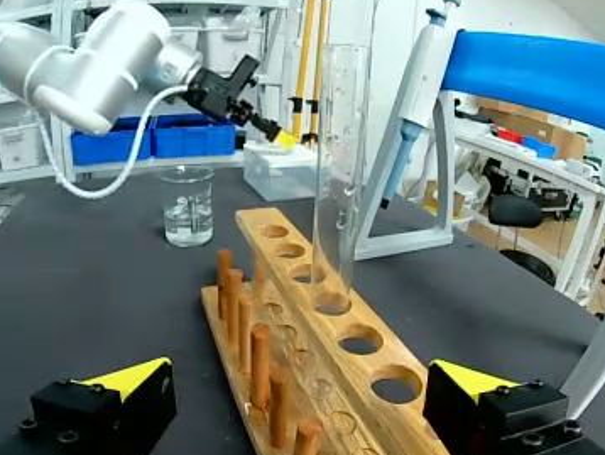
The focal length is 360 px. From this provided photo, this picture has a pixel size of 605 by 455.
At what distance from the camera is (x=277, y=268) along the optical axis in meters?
0.210

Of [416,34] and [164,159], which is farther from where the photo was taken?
[416,34]

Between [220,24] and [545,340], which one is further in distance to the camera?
[220,24]

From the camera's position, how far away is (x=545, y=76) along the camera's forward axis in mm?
212

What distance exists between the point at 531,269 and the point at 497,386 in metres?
1.498

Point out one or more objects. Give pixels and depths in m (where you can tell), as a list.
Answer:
- rack (320, 403): 0.200 m
- clear tube (340, 168)

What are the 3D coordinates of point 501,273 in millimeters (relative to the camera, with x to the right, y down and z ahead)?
(248, 55, 393)

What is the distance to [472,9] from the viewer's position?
103.08 inches

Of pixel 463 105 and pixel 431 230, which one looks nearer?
pixel 431 230

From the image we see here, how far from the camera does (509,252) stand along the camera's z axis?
139.4cm

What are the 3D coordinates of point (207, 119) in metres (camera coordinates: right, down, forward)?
(-0.579, -0.660, 2.048)

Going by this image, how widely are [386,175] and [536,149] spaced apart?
1.896 m

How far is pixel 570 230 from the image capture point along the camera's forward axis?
284.6 cm

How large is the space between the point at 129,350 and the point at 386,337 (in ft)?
0.650

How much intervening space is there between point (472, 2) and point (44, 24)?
3.404 metres

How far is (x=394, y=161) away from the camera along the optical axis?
0.337 m

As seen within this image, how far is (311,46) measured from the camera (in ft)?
6.896

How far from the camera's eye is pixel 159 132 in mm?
1574
